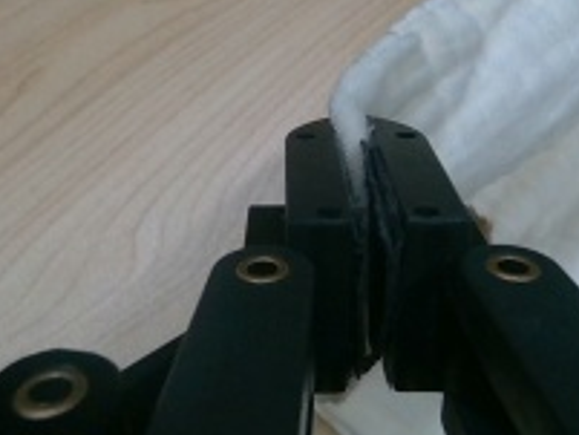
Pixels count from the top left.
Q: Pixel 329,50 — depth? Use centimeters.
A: 21.3 centimeters.
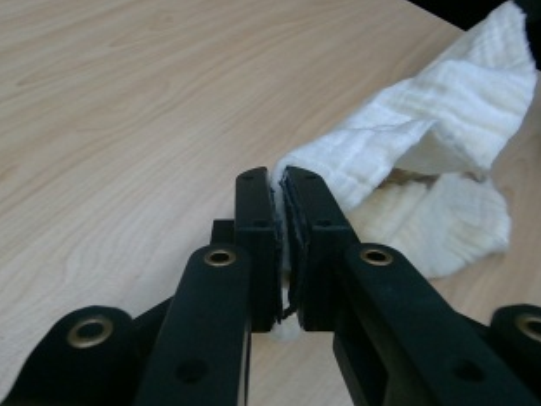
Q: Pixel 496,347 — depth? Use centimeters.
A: 6.1 centimeters.
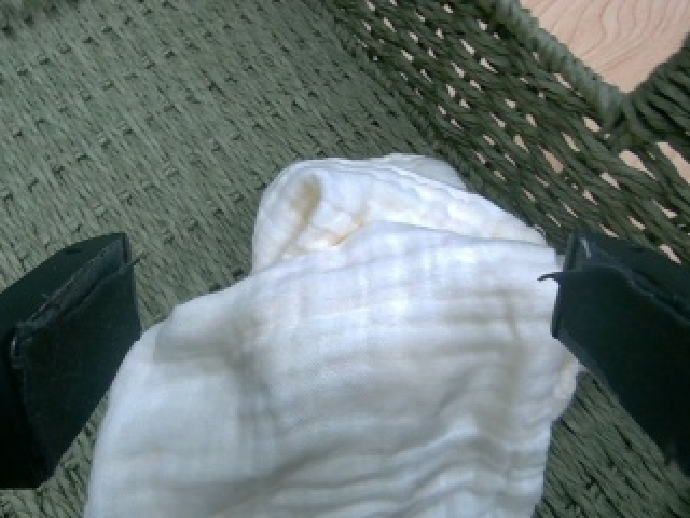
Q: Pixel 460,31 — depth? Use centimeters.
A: 14.9 centimeters.
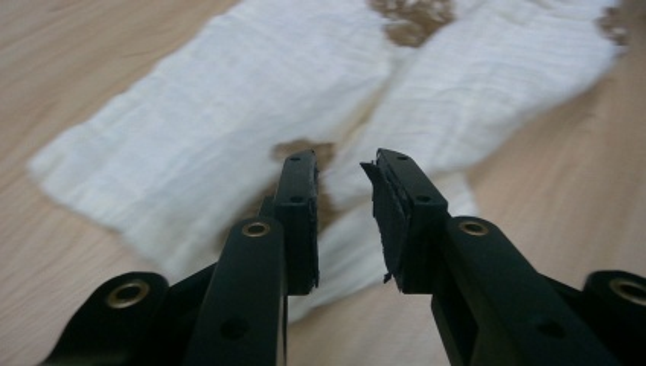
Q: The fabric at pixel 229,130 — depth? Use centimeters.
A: 17.6 centimeters.
